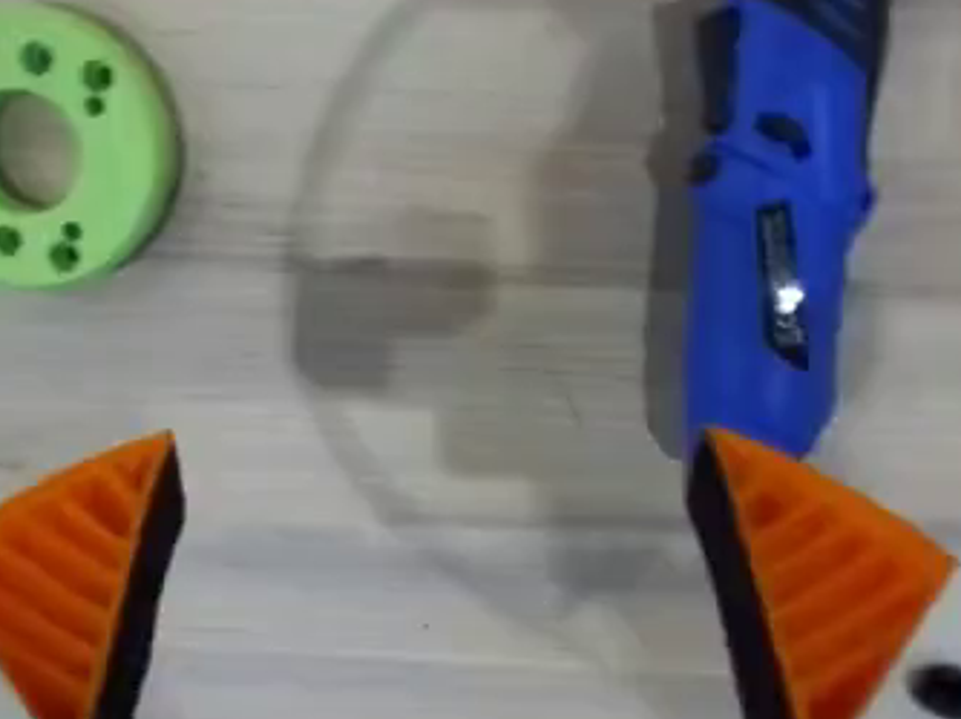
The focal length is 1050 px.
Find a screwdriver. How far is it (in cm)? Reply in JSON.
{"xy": [778, 185], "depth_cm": 30.4}
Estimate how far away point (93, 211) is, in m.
0.33
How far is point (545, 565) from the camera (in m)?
0.39
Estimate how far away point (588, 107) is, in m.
0.34
